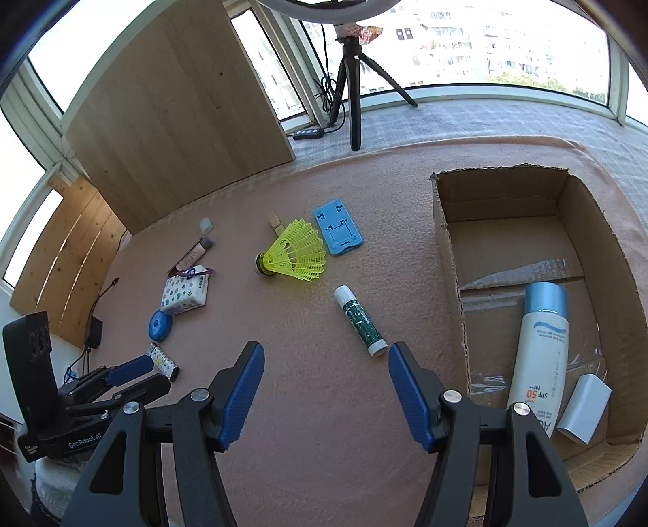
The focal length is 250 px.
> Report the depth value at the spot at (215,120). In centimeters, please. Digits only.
34
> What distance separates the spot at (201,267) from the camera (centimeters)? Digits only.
30
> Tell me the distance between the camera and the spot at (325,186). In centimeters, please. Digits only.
33
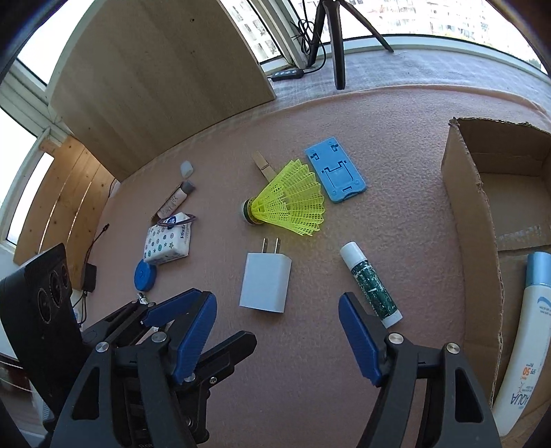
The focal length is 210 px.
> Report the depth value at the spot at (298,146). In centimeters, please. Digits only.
23
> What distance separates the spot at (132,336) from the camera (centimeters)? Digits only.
13
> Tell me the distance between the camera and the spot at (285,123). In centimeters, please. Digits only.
26
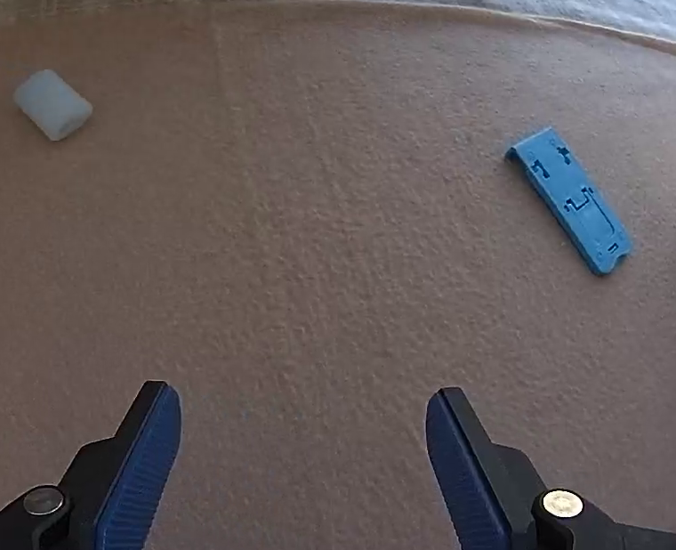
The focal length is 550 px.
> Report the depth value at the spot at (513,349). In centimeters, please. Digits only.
21
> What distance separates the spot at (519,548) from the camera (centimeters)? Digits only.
7
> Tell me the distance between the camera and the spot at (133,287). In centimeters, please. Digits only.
18
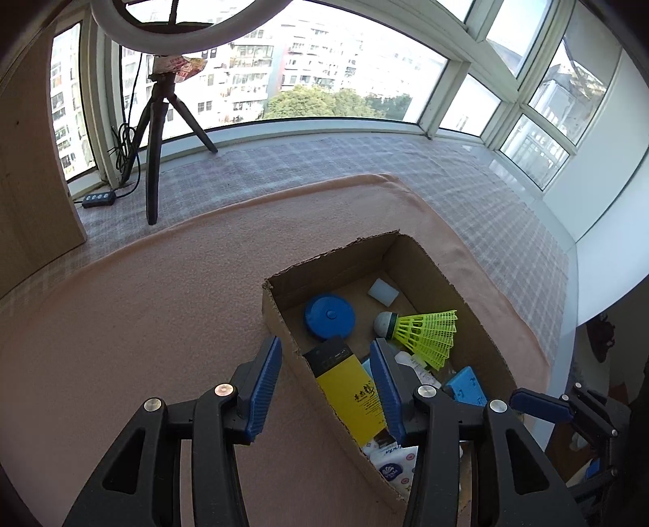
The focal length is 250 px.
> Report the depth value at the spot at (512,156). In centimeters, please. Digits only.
100
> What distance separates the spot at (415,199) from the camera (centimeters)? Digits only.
42
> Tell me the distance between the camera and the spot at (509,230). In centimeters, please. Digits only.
50
